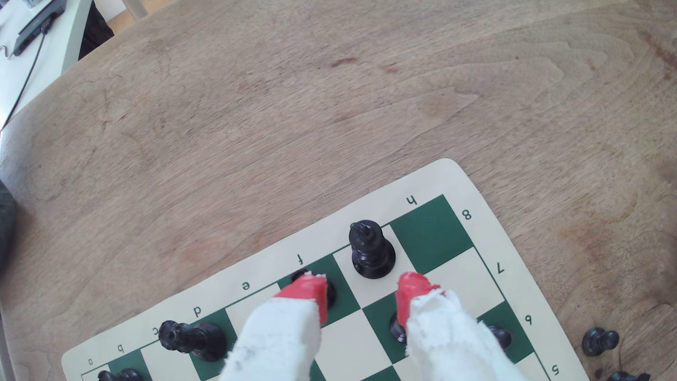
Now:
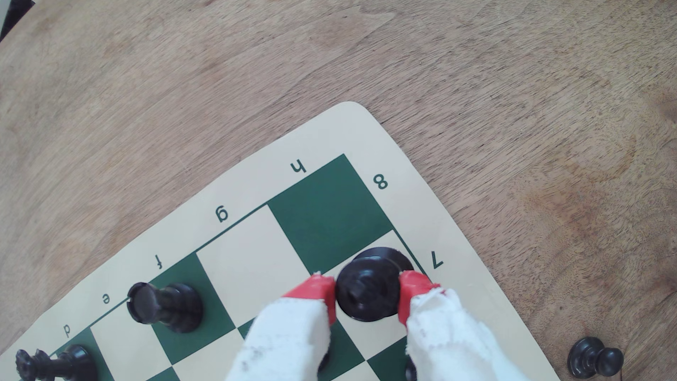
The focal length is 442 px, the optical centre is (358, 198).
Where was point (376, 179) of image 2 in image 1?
[464, 213]
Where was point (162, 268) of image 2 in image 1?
[302, 264]
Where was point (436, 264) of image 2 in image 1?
[499, 271]
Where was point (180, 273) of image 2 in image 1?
[318, 268]
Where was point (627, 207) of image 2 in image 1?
[627, 242]
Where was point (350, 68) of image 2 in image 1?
[447, 134]
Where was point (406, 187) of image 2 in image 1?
[483, 219]
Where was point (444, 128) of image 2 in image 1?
[509, 182]
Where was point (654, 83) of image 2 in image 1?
[657, 153]
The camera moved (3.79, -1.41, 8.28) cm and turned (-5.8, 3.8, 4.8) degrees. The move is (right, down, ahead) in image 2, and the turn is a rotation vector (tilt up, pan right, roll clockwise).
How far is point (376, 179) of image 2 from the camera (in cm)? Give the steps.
Same point in image 1: (464, 213)
Lens distortion: small
Corrected for the turn = (464, 213) rotated by (5.8, -3.8, -4.8) degrees = (433, 161)
Disparity in x = 433 - 376 = 57 px
Pixels from centre = 433 - 358 = 75 px
Depth = (focal length × move right - pixels from centre × move ahead) / disparity = (442 × 3.79 - 75 × 8.28) / 57 = (1675.18 - 621) / 57 = 1054.18 / 57 = 18.5 cm
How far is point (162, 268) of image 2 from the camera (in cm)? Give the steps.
Same point in image 1: (302, 264)
Lens distortion: too large to triangulate
Estimated depth ≈ 17.2 cm
